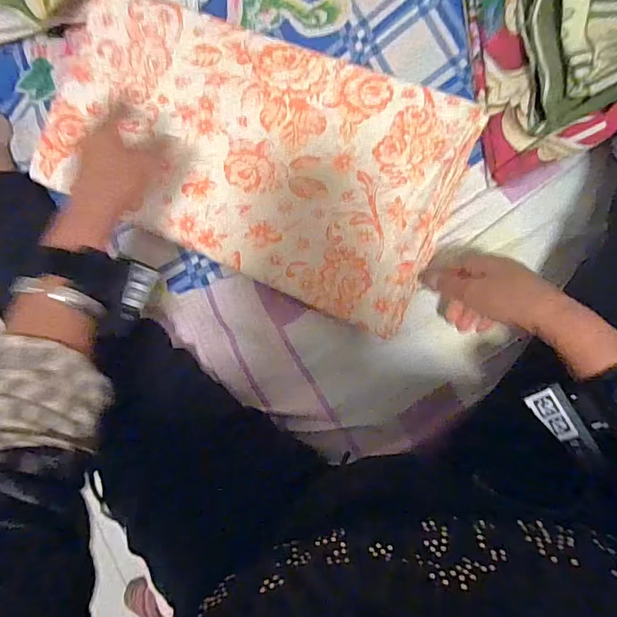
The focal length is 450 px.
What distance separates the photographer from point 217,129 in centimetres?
54.0

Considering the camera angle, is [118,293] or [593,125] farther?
[593,125]

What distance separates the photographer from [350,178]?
0.511 metres

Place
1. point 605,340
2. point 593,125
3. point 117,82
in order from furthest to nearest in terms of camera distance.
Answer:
point 117,82, point 593,125, point 605,340

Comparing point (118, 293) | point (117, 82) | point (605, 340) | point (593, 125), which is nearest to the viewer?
point (605, 340)

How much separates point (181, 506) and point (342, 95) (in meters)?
0.495

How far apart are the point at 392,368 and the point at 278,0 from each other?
19.39 inches

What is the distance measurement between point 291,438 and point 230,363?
11.1 cm

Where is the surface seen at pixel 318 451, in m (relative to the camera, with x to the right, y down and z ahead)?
(0.011, 0.162, 0.519)

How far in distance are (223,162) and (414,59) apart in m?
0.267

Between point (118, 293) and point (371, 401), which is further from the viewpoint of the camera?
point (371, 401)

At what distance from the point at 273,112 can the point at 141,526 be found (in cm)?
47.9

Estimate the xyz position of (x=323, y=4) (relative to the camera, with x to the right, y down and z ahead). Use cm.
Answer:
(1.9, -39.3, 55.4)

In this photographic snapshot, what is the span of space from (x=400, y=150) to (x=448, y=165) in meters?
0.058

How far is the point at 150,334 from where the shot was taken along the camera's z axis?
1.651 feet

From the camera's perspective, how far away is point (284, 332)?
0.529m

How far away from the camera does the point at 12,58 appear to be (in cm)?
60.7

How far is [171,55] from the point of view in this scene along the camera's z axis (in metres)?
0.548

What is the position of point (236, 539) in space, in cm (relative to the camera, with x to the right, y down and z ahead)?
(-7.6, 24.2, 48.7)

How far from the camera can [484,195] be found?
50.5 centimetres

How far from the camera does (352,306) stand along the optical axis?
0.492 m

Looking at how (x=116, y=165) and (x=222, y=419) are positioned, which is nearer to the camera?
(x=116, y=165)

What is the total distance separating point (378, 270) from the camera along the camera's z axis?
1.592 feet
